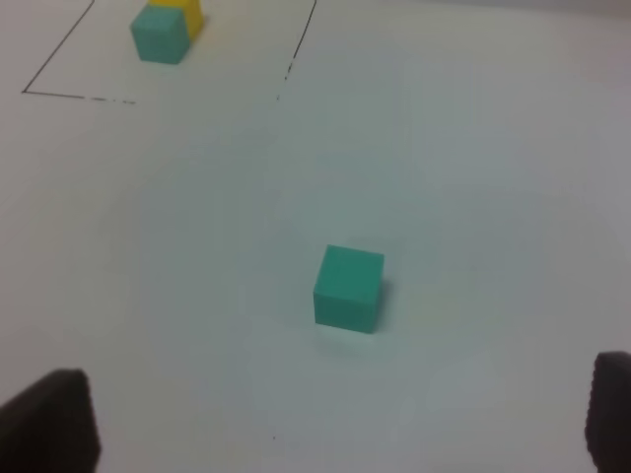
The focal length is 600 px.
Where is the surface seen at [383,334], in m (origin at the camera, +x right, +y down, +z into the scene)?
(0.045, 0.067, 0.416)

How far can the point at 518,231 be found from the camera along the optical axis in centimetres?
47.2

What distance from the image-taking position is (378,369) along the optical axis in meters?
0.40

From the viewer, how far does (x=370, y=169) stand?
52.1 cm

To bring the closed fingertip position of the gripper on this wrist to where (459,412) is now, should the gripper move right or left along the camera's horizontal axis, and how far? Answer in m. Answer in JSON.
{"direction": "right", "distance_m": 0.087}

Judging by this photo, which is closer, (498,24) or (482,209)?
(482,209)

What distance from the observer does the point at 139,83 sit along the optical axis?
610mm

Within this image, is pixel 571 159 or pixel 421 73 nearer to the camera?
pixel 571 159

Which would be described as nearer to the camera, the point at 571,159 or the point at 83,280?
the point at 83,280

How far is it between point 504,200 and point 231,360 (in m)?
0.26

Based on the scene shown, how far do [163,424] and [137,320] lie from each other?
8.2cm

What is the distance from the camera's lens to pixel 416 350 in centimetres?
40.7

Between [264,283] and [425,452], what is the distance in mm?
163

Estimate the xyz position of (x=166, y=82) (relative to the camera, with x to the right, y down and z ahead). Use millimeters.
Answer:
(-153, -157, 610)

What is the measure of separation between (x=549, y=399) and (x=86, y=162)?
41.9 cm

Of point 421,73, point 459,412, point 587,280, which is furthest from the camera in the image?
point 421,73

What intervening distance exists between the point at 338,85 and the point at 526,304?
29.2 cm

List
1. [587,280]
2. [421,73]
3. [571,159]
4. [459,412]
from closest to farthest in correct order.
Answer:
[459,412]
[587,280]
[571,159]
[421,73]

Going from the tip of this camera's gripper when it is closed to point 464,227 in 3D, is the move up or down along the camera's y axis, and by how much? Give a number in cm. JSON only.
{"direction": "up", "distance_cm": 3.8}

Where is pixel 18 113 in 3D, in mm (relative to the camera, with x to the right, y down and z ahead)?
(-287, -119, 583)

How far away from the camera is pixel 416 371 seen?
0.40 m

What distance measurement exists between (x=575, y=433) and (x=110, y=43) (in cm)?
58.0

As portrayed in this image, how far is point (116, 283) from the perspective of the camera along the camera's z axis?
45.0cm

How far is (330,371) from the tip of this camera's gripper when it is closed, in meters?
0.28

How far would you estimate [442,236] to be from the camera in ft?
1.54

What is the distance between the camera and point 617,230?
0.47 meters

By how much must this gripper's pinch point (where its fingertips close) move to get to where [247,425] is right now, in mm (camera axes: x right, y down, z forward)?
(-46, 88, 257)
